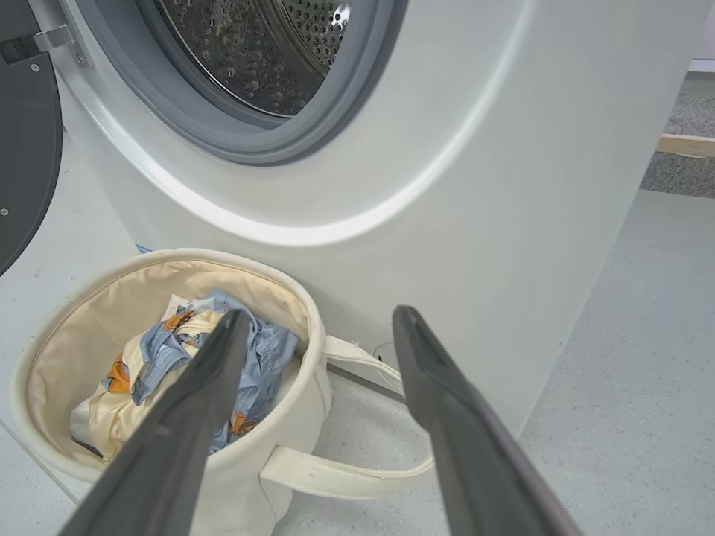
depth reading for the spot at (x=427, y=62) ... 21 cm
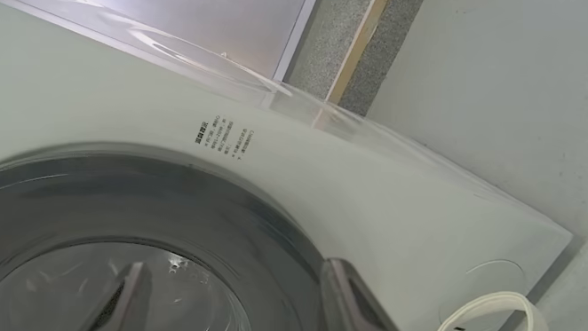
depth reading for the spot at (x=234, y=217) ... 37 cm
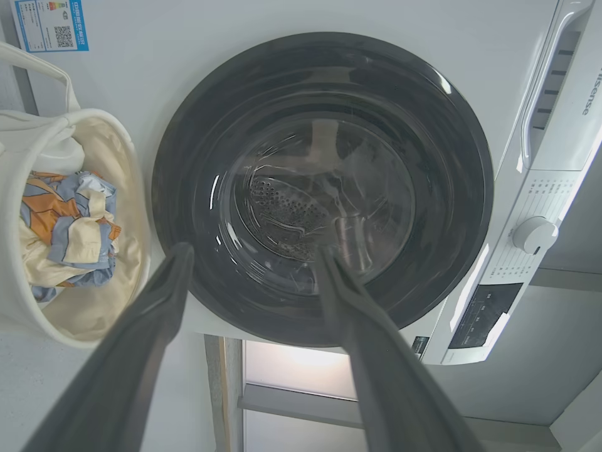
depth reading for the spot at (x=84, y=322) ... 40 cm
